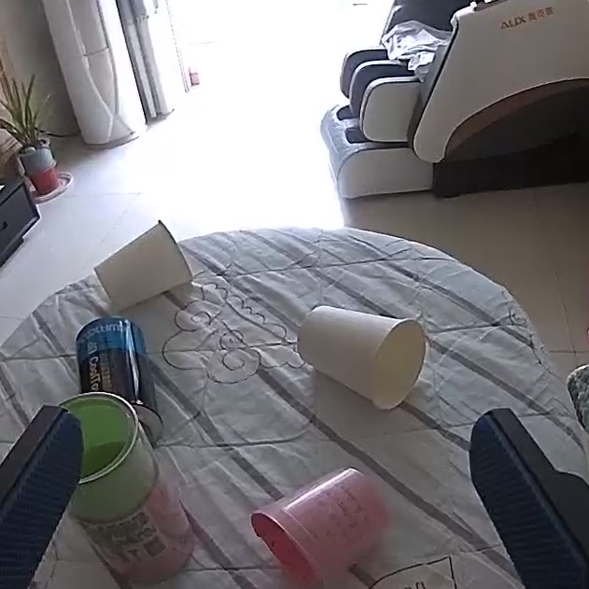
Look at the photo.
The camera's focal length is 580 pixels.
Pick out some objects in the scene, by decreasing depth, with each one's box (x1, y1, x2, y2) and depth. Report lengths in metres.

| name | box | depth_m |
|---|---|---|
| white paper cup | [95, 221, 193, 310] | 0.580 |
| dark blue can | [76, 316, 161, 441] | 0.462 |
| white paper cup | [298, 306, 427, 410] | 0.418 |
| pink plastic cup | [251, 469, 388, 586] | 0.315 |
| green and pink cup | [62, 392, 195, 582] | 0.299 |

